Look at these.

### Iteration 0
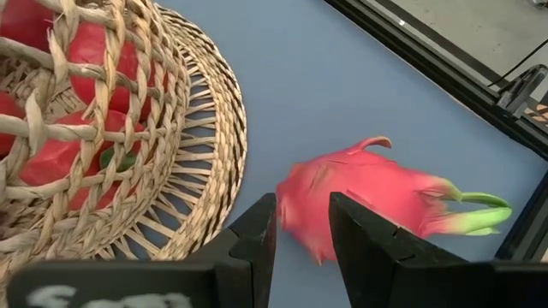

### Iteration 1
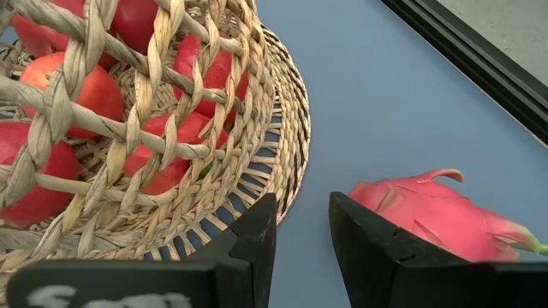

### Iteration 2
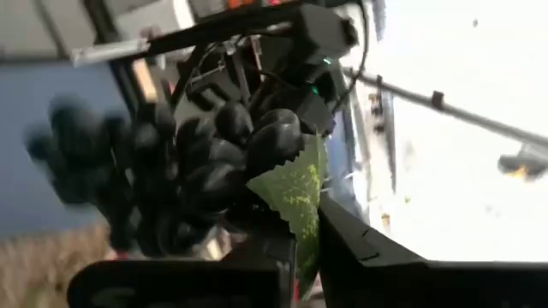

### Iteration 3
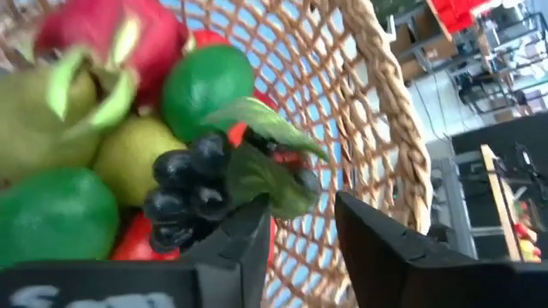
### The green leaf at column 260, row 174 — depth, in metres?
0.108 m

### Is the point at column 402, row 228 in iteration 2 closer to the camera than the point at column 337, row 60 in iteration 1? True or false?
False

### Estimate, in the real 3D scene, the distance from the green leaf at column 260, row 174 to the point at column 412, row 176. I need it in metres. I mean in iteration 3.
0.101 m

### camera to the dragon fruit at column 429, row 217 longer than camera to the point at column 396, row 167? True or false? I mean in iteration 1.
False

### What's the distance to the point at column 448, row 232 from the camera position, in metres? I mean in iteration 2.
3.730 m

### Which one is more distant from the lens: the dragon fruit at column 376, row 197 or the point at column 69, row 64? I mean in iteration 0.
The dragon fruit at column 376, row 197

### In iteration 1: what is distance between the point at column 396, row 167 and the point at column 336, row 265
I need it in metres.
0.112 m

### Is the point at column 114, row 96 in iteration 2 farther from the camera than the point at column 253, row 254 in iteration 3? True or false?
True

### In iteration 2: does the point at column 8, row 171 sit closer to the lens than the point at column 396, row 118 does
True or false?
True

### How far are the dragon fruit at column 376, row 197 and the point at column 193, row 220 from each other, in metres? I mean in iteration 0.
0.157 m

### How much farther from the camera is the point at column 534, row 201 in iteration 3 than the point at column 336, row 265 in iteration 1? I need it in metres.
1.833 m

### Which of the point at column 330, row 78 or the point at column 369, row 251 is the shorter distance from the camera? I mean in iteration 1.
The point at column 369, row 251

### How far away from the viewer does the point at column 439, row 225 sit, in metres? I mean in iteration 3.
2.326 m

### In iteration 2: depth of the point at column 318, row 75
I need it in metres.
0.321 m

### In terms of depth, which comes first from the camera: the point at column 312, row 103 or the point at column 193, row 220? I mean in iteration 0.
The point at column 193, row 220

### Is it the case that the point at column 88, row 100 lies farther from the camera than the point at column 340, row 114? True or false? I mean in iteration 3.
False

